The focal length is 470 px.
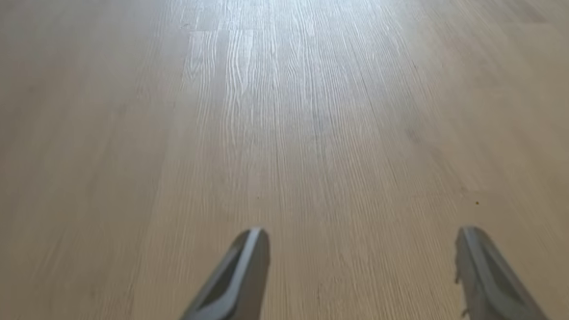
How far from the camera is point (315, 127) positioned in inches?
34.55

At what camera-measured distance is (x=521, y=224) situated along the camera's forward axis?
2.135 ft

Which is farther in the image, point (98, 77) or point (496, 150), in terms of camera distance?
point (98, 77)

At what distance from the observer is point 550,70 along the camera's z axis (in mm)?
981

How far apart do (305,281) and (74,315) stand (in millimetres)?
282

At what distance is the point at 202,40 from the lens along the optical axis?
117.6 cm

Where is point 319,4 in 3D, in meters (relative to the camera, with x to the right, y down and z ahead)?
(0.095, -0.423, 1.312)

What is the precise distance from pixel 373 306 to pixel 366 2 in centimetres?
96.9

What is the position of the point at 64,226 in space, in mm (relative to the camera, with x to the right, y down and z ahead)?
(-312, 97, 742)

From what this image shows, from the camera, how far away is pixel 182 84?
3.367ft

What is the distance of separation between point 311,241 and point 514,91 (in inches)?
22.41

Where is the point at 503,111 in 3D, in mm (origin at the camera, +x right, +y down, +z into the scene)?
(424, -98, 872)

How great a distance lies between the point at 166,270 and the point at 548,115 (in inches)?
28.78

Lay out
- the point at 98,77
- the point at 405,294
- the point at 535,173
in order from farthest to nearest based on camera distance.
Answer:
the point at 98,77, the point at 535,173, the point at 405,294

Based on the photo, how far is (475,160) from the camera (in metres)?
0.77

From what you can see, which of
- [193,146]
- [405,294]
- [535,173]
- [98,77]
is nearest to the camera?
[405,294]

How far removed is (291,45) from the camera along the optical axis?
1132 mm

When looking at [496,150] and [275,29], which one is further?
[275,29]

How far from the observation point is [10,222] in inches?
29.90

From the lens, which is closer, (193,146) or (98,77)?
(193,146)

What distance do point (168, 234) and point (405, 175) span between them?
0.37m

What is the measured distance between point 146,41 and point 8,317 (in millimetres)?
720

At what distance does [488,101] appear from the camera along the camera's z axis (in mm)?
902
